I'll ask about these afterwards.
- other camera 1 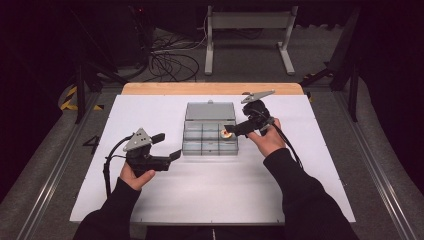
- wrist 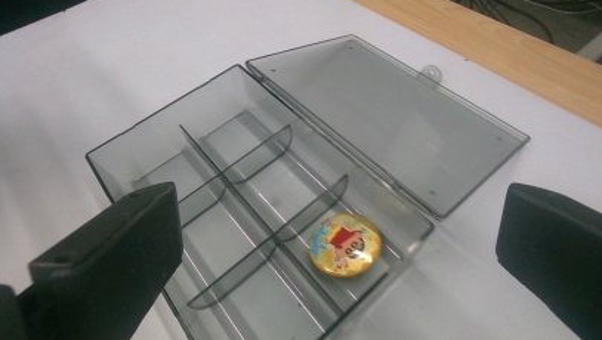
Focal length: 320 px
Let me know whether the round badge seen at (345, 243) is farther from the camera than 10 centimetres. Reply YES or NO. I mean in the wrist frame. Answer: YES
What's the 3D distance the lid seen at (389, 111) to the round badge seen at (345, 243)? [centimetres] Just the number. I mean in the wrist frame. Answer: 12.5
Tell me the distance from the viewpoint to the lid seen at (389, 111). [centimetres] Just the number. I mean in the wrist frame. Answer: 26.4
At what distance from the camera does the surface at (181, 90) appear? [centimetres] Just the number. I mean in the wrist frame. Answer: 30.2
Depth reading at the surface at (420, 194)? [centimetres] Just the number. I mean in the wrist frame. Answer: 22.1
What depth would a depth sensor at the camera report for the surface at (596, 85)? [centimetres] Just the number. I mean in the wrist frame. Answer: 28.3
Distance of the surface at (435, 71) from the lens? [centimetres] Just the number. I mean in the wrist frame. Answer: 28.3
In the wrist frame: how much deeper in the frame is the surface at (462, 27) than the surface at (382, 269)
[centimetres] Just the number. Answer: 14.8
